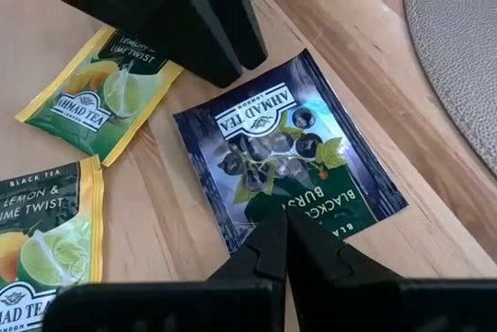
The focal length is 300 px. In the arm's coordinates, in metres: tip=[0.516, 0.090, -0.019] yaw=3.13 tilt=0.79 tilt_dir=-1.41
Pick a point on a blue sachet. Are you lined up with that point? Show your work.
Blue sachet: pixel (284, 159)
Going straight down, the gripper lands at: (288, 218)
Gap right in the image ≈ 0.001 m
Gap up in the image ≈ 0.014 m
Image right, in the arm's axes = (cos(yaw), sin(yaw)) = (cos(3.13), sin(3.13)) = (-1.000, 0.012)
Image up, in the arm's axes = (-sin(yaw), cos(yaw)) = (-0.012, -1.000)
Move = gap right × image right + gap up × image up = 0.001 × (-1.000, 0.012) + 0.014 × (-0.012, -1.000) = (-0.001, -0.014) m
Target = tip + move = (0.516, 0.090) + (-0.001, -0.014) = (0.515, 0.076) m
Length of the move = √((-0.001)² + (-0.014)²) = 0.014 m
Lined up (within 0.02 m)? 0.014 < 0.02, so yes
